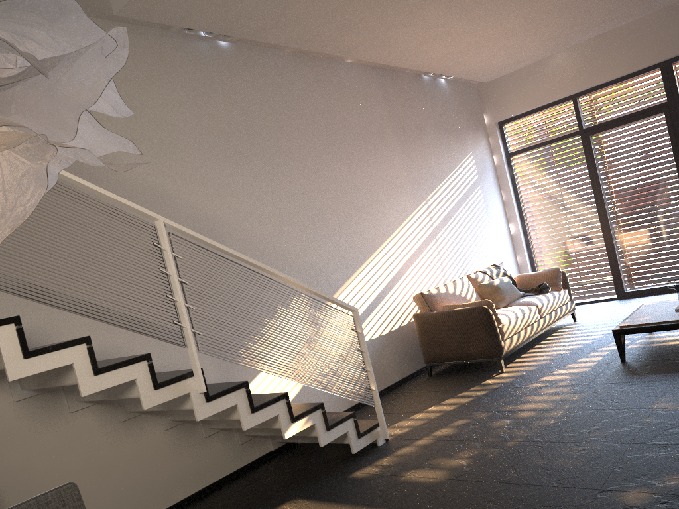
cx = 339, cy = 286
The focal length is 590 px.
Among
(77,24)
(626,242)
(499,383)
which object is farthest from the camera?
(626,242)

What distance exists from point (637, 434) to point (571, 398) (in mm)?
951

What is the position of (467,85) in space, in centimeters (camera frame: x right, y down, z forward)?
(187, -294, 858)

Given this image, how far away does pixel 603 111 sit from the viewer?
7937mm

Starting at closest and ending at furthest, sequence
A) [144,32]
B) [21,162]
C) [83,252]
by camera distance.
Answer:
[21,162]
[83,252]
[144,32]

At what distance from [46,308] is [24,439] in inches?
31.0

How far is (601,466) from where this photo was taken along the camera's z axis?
10.5 ft

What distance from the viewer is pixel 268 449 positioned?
4.78m

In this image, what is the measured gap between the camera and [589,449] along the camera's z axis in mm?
3457

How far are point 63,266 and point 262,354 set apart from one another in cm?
130

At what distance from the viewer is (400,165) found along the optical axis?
22.7 ft

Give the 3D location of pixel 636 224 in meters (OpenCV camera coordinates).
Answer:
(4.01, -0.85, 7.94)

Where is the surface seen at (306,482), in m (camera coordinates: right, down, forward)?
(-0.23, 1.35, 4.06)

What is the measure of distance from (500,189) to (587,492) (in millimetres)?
6507

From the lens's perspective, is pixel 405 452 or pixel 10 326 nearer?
pixel 10 326

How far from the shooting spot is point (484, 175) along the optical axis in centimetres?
852

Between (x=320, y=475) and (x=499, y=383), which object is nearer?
(x=320, y=475)

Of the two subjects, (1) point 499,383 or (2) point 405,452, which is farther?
(1) point 499,383

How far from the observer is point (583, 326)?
22.9 feet

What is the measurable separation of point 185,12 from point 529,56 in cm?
497

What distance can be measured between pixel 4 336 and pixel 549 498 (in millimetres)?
2726

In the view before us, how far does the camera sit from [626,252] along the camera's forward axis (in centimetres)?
808

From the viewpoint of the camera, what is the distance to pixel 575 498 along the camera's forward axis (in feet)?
9.56
